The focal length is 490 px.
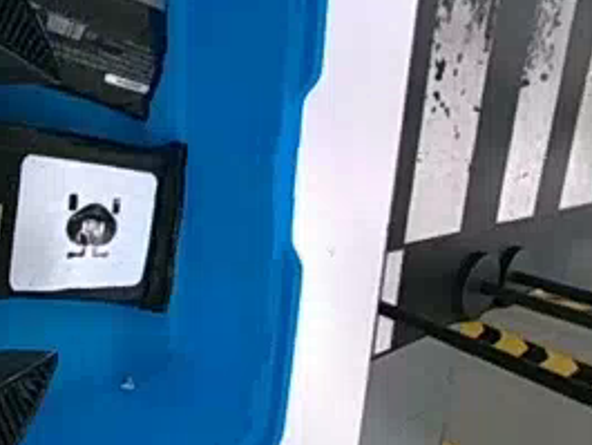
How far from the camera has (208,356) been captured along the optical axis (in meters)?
0.269

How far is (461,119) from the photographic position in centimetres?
196.7

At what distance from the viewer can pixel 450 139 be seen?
194.2 cm

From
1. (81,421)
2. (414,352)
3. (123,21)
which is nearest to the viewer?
(123,21)

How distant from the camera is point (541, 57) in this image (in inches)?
91.23

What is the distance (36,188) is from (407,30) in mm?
303

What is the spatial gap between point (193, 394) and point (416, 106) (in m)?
1.626

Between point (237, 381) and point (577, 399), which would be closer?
point (237, 381)

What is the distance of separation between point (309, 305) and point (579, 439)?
7.179 ft

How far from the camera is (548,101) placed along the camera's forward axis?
2.483 m

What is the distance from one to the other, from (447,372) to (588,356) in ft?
1.836

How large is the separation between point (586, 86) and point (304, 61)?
304.6 centimetres

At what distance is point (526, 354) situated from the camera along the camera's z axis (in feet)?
7.277

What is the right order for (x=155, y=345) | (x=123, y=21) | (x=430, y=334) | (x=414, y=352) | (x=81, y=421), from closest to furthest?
(x=123, y=21), (x=81, y=421), (x=155, y=345), (x=430, y=334), (x=414, y=352)

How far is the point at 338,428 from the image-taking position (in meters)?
0.441

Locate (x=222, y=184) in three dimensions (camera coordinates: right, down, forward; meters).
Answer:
(-0.039, -0.020, 0.249)

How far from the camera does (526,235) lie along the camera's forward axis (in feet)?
8.814

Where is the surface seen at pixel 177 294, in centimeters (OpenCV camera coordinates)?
(-7.0, 4.2, 27.8)

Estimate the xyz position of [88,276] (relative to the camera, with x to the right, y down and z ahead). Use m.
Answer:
(-0.095, 0.025, 0.211)

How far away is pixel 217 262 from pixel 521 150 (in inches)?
95.81

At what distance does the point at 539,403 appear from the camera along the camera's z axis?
217.9 cm

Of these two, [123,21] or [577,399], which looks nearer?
[123,21]
